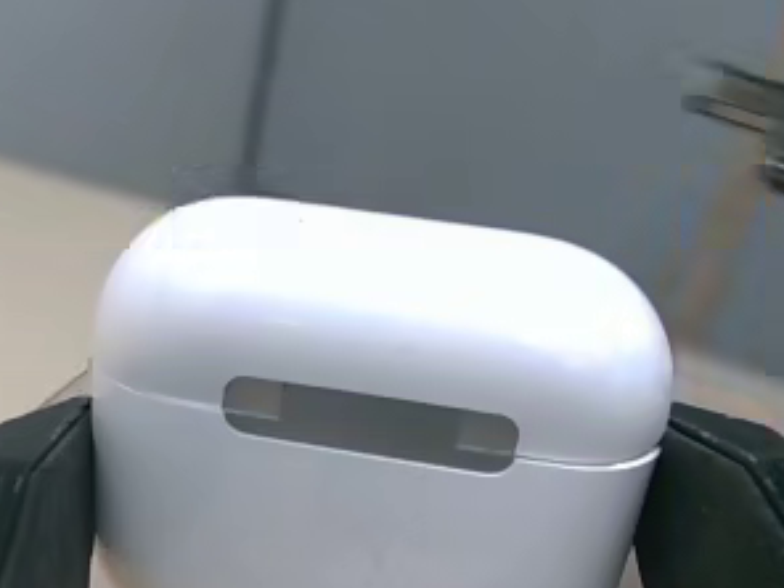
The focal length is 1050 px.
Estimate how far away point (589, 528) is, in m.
0.088
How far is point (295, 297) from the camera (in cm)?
8.7
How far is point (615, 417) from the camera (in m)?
0.084
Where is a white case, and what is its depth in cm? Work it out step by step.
Position in the image: (377, 427)
Edge pixels: (93, 409), (644, 483)
Size in pixels = √((644 - 93)² + (483 - 409)²) = 556 px
True size ≈ 4.8 cm
Depth = focal length · true size / size in pixels = 1050 · 4.8 / 556 = 9.1 cm
